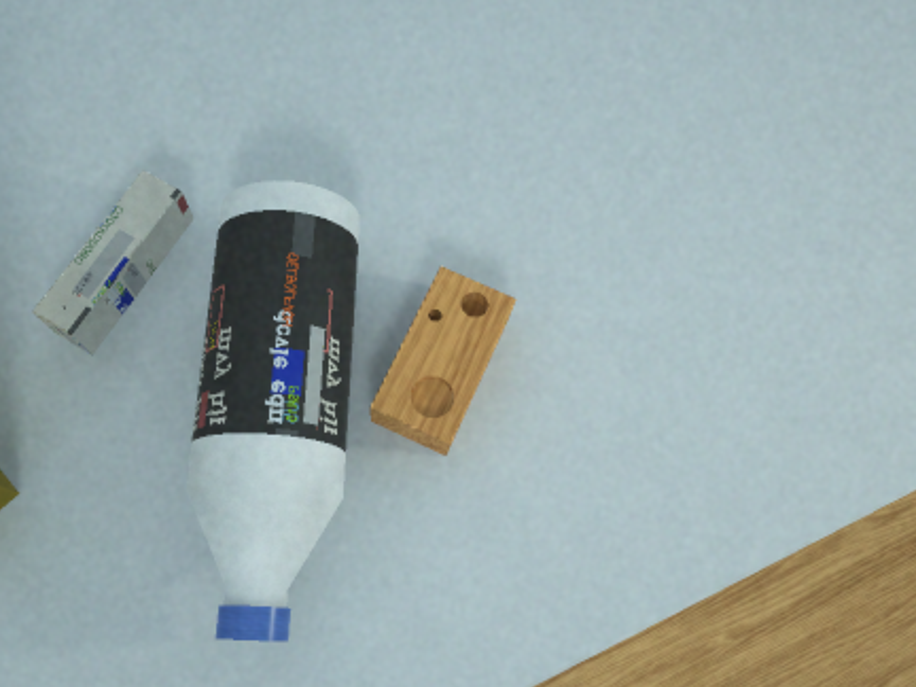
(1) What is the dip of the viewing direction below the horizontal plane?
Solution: 71 degrees
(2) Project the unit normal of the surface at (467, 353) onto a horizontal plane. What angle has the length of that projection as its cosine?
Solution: 90 degrees
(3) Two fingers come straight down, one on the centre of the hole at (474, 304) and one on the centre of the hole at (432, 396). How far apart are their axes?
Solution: 51 mm
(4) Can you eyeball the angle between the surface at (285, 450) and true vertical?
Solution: 70 degrees
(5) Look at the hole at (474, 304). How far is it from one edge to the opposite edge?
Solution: 13 mm
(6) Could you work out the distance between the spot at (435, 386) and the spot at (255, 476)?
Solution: 102 mm
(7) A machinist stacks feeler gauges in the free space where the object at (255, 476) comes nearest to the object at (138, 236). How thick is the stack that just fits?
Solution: 26 mm
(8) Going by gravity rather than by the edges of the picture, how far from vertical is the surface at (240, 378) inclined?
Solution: 72 degrees
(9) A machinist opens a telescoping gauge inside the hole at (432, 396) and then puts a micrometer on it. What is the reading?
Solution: 20 mm
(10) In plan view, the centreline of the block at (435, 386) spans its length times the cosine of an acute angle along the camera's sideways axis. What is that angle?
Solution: 66 degrees
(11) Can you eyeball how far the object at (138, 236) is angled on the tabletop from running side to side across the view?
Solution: 61 degrees
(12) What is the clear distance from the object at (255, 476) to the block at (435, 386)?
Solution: 10 mm
